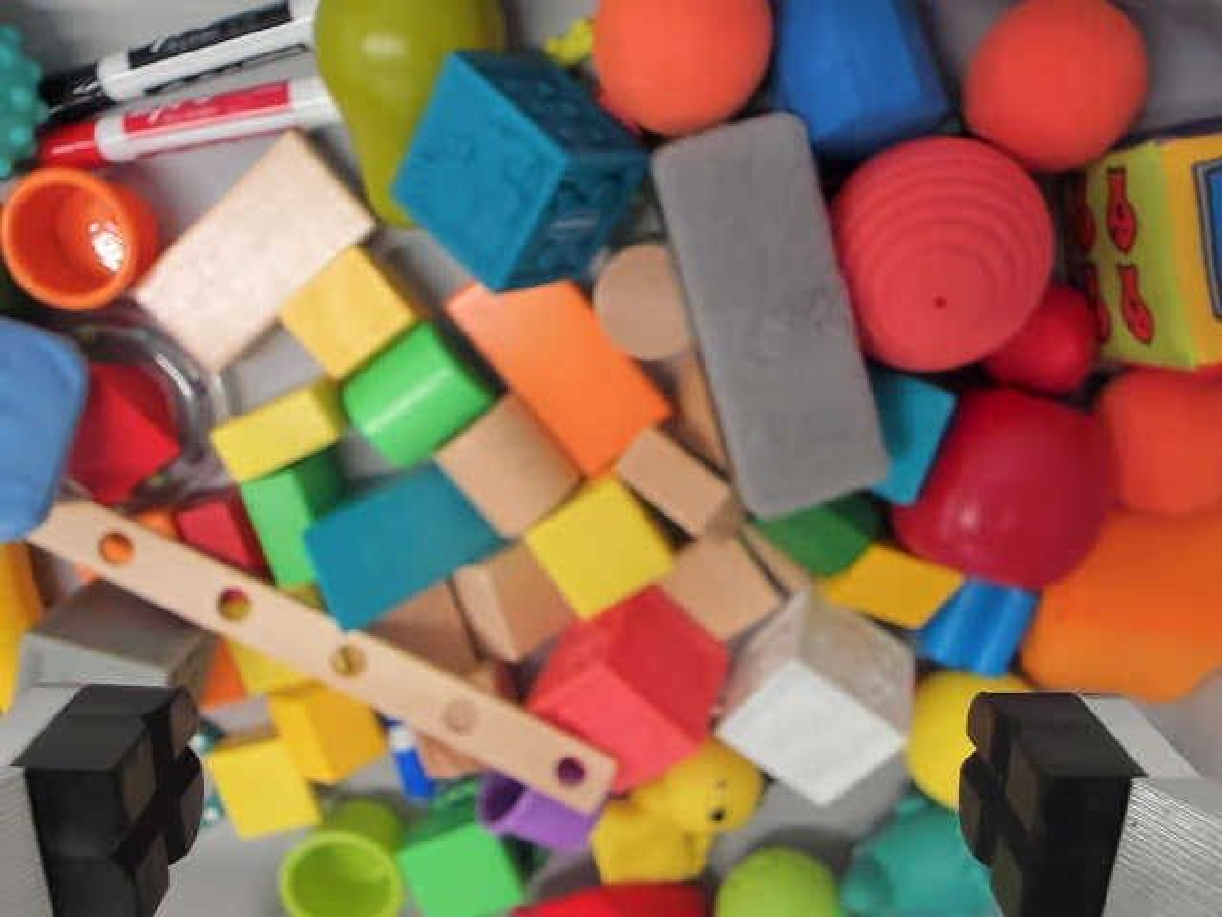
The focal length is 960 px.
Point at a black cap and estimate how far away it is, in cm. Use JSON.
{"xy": [75, 92], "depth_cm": 36.2}
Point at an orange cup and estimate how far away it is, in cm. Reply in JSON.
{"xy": [73, 232], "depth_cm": 38.4}
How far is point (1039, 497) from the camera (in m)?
0.352
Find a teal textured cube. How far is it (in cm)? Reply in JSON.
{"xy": [520, 167], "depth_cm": 30.6}
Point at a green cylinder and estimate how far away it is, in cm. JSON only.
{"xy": [415, 390], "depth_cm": 37.1}
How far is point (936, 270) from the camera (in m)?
0.322
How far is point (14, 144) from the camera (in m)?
0.347
